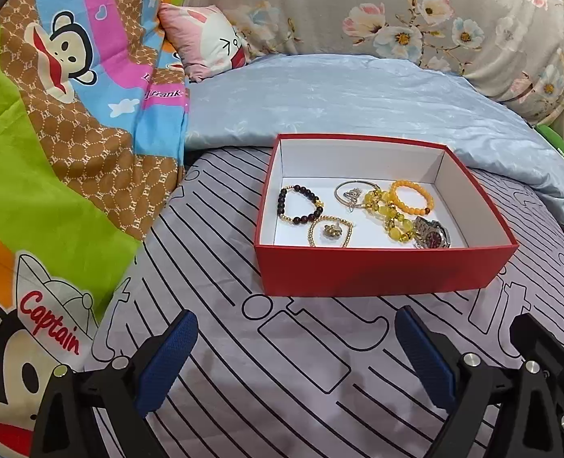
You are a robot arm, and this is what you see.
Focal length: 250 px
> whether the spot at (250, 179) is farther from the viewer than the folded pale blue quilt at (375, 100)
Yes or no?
no
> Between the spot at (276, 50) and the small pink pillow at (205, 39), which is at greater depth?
the spot at (276, 50)
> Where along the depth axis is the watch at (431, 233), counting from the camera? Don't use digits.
two hundred twenty-eight millimetres
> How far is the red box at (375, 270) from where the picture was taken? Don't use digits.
one hundred seventy millimetres
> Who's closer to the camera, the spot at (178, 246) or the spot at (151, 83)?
the spot at (178, 246)
